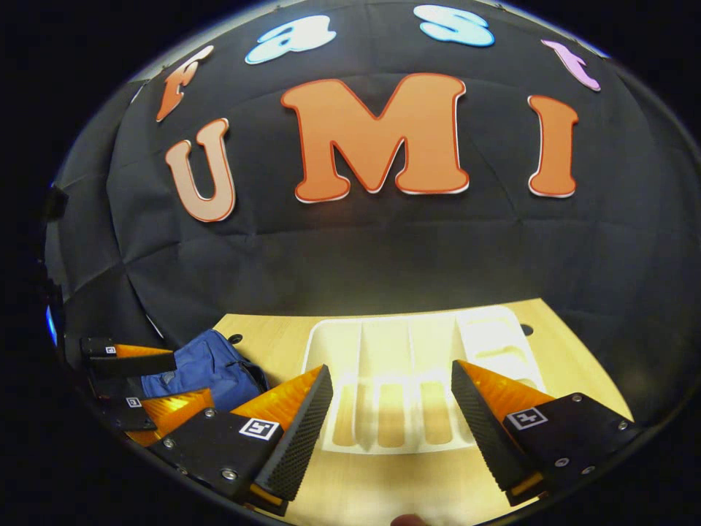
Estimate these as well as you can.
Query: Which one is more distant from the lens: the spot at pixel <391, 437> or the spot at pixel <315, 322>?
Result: The spot at pixel <315, 322>.
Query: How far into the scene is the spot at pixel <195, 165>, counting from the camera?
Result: About 49.1cm.
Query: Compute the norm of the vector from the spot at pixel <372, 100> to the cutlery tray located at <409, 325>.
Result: About 48.3cm.
